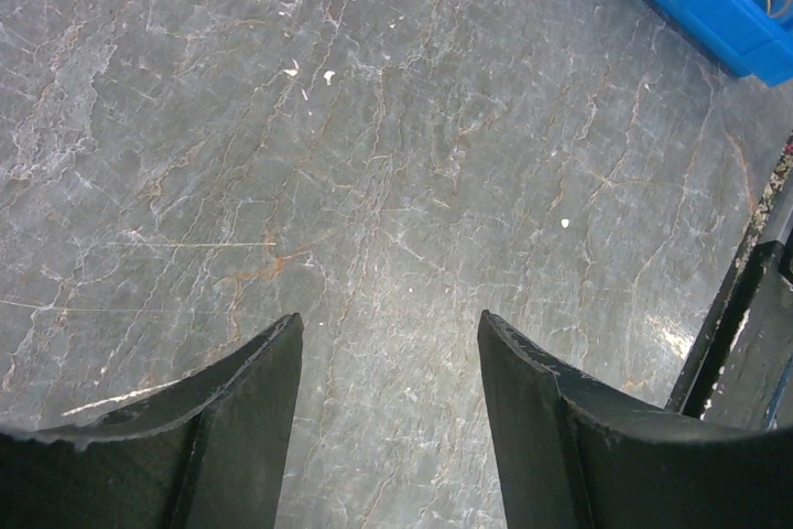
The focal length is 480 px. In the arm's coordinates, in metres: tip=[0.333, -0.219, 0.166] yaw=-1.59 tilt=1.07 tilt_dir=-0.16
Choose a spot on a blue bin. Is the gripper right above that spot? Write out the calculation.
Blue bin: pixel (767, 46)
Going straight down, the gripper lands at: (329, 339)
Offset right in the picture ≈ 0.354 m
Offset up in the picture ≈ 0.243 m
Picture right, in the arm's axes = (cos(yaw), sin(yaw)) = (cos(-1.59), sin(-1.59)) = (-0.019, -1.000)
Picture up, in the arm's axes = (-sin(yaw), cos(yaw)) = (1.000, -0.019)
Move = offset right · picture right + offset up · picture up = 0.354 · (-0.019, -1.000) + 0.243 · (1.000, -0.019) = (0.236, -0.359) m
Target = tip + move = (0.333, -0.219) + (0.236, -0.359) = (0.569, -0.578) m
Length of the move = √(0.236² + (-0.359)²) = 0.430 m
Lined up (within 0.02 m)? 0.430 ≥ 0.02, so no
